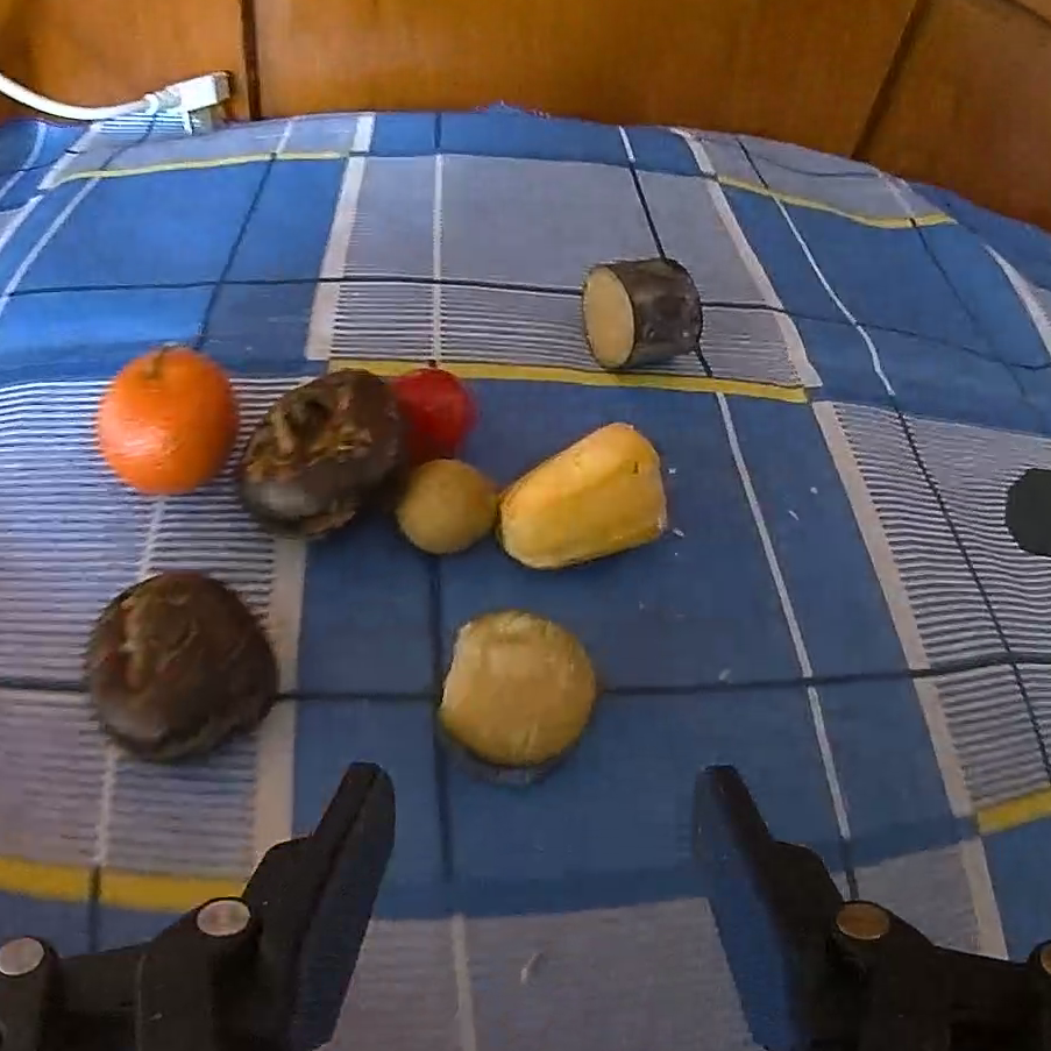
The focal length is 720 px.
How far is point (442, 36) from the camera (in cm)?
30.5
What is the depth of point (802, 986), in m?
0.061
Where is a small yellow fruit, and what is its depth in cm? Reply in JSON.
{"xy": [451, 502], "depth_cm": 17.1}
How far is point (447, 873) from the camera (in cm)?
14.2
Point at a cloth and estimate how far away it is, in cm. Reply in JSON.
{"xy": [1020, 748], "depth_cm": 17.6}
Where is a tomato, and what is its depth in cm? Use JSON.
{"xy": [438, 407], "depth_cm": 18.5}
